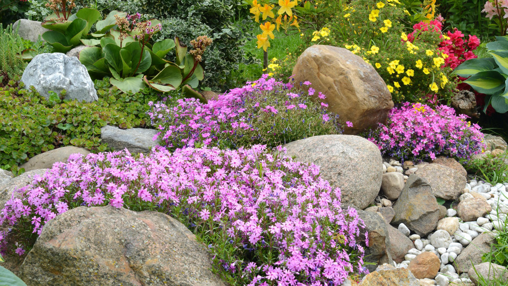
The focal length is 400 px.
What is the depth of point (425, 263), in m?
2.980
